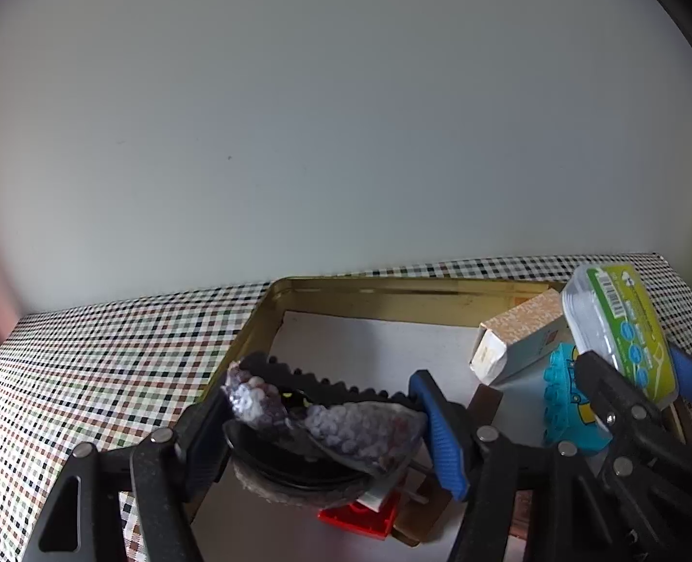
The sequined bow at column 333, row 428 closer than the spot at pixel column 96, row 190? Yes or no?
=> yes
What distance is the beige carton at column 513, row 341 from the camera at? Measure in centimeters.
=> ~14.7 cm
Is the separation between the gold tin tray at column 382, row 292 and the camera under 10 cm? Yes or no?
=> no
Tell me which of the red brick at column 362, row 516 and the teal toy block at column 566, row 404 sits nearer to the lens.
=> the red brick
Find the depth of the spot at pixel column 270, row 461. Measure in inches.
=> ~3.2 in
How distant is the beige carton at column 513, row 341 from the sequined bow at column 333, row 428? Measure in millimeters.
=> ~117 mm
